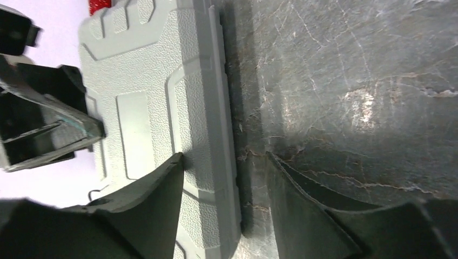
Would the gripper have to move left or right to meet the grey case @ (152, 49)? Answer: Confirmed: left.
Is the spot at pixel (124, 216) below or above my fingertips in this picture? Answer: In the picture, the spot at pixel (124, 216) is below the fingertips.
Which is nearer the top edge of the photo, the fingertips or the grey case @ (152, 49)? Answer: The grey case @ (152, 49) is nearer the top of the photo than the fingertips.
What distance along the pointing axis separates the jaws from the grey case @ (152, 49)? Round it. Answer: 5cm along the approach axis.
